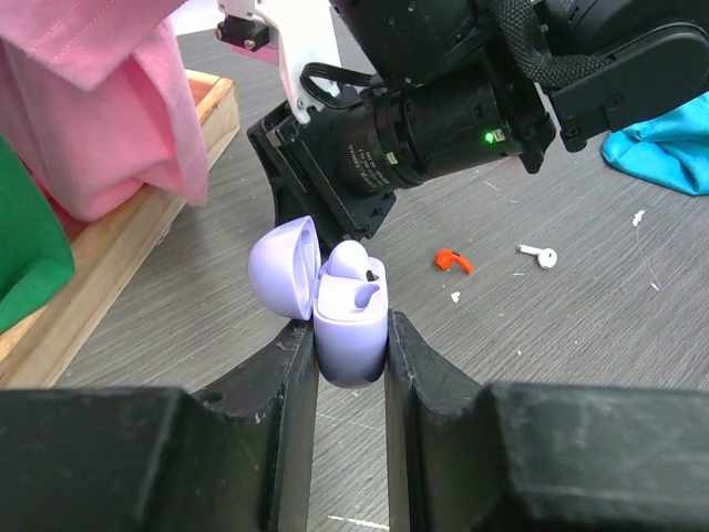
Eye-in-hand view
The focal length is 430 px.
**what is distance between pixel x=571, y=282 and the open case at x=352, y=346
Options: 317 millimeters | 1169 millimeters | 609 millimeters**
317 millimeters

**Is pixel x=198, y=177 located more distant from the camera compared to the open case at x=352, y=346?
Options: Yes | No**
Yes

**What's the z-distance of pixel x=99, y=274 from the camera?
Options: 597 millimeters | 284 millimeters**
284 millimeters

